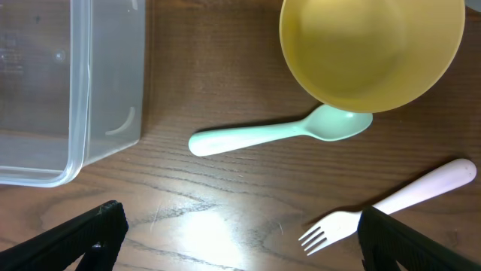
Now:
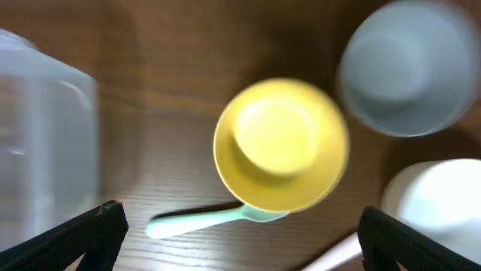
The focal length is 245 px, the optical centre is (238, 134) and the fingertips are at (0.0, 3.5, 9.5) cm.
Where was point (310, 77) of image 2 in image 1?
out of view
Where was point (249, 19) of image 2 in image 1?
out of view
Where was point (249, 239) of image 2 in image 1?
[309, 163]
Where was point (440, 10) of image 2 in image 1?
out of view
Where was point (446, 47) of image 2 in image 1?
out of view
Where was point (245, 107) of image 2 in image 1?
out of view
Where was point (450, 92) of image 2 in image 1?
out of view
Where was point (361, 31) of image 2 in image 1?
out of view
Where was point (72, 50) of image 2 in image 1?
out of view
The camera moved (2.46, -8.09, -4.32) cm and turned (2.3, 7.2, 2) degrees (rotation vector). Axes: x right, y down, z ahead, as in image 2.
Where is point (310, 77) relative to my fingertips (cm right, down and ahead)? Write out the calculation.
In image 1: out of view, so can't triangulate
Estimated depth ≈ 25.4 cm
Right of the camera = (x − centre x) × depth / focal length = (310 − 238) × 25.4 / 245 = 7.5 cm
Down from the camera = (y − centre y) × depth / focal length = (77 − 134) × 25.4 / 245 = -5.9 cm
From the fingertips = (right, down, depth) − fingertips = (7.5, -5.9, 25.4) − (0.0, 3.5, 9.5) = (7.5, -9.4, 15.9) cm
Between the fingers? no
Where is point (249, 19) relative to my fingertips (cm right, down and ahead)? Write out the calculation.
In image 1: out of view, so can't triangulate
Estimated depth ≈ 24.9 cm
Right of the camera = (x − centre x) × depth / focal length = (249 − 238) × 24.9 / 245 = 1.1 cm
Down from the camera = (y − centre y) × depth / focal length = (19 − 134) × 24.9 / 245 = -11.7 cm
From the fingertips = (right, down, depth) − fingertips = (1.1, -11.7, 24.9) − (0.0, 3.5, 9.5) = (1.1, -15.2, 15.4) cm
Between the fingers? no
